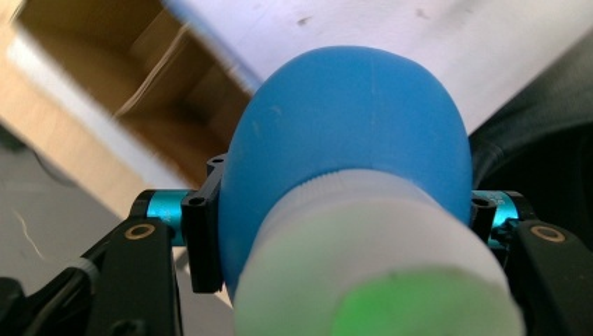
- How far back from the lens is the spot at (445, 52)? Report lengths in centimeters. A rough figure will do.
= 38
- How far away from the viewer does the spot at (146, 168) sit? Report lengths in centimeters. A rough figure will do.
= 43
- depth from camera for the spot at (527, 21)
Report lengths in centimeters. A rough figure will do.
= 37
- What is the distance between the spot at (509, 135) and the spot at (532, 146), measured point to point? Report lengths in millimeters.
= 34
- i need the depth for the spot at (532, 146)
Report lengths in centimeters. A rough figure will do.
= 46
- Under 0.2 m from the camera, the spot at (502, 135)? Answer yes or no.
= no
